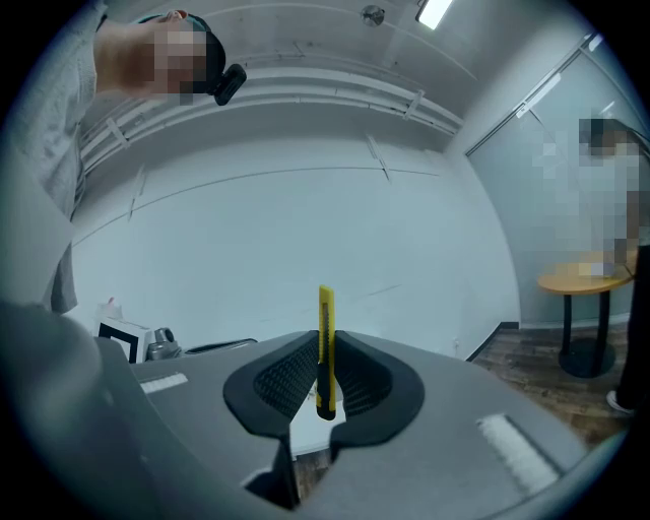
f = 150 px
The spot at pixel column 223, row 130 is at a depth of 1.171m.
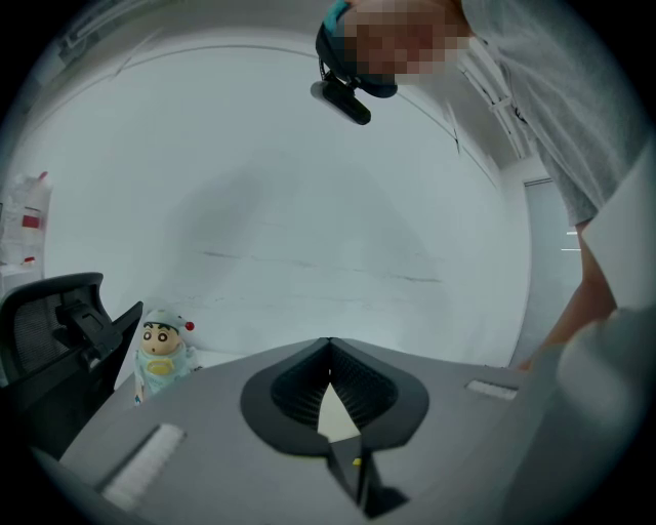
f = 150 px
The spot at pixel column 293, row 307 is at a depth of 0.449m.
